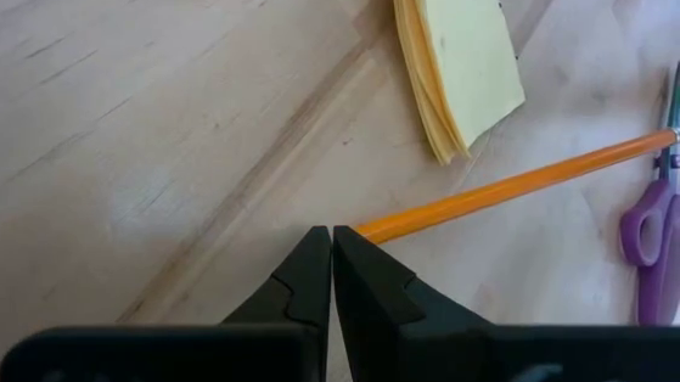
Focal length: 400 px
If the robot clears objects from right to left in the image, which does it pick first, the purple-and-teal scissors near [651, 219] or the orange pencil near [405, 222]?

the purple-and-teal scissors

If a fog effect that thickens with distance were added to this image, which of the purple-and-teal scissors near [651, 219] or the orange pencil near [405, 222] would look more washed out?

the purple-and-teal scissors

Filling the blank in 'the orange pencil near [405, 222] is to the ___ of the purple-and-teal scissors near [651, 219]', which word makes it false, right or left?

right

